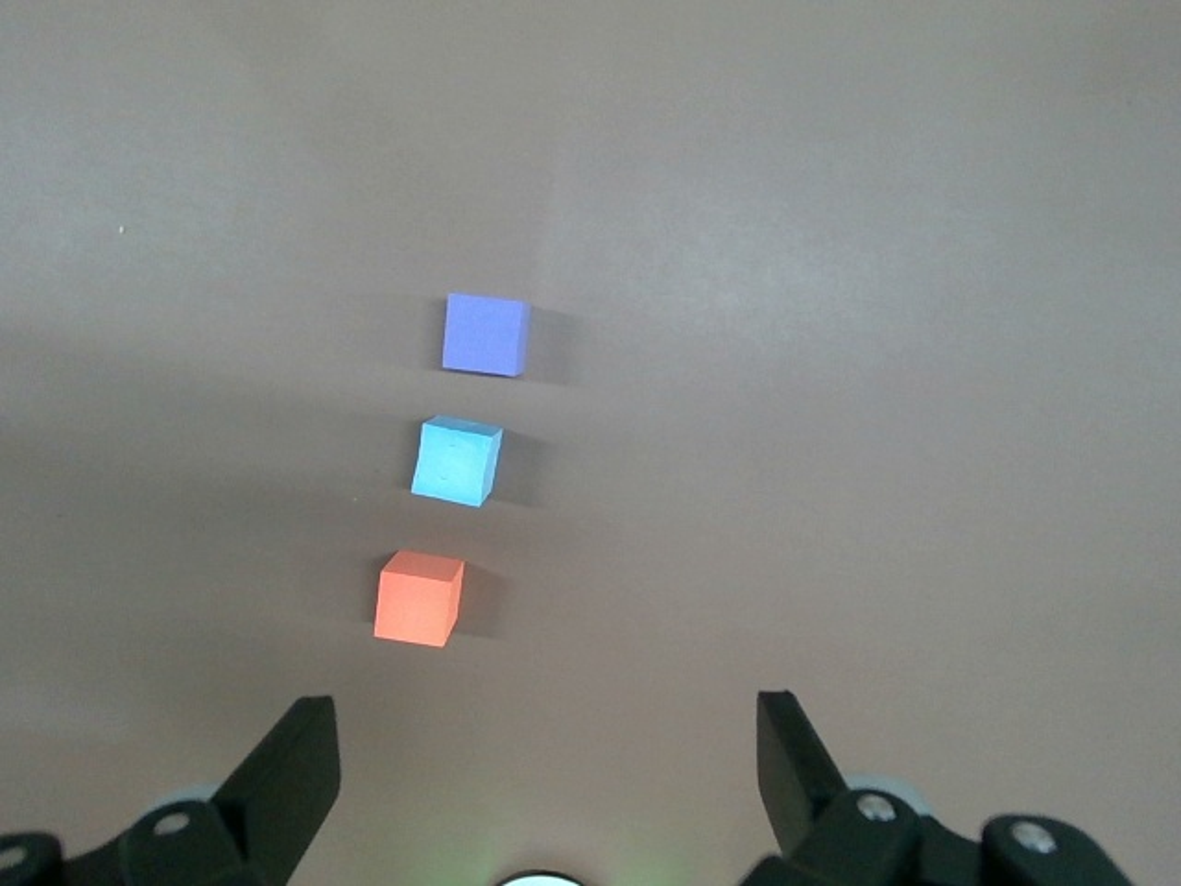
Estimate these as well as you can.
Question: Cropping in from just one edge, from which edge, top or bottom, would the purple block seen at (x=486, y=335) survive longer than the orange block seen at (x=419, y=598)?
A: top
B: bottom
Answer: B

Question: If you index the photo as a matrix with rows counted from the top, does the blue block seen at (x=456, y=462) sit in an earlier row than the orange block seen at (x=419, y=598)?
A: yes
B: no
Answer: A

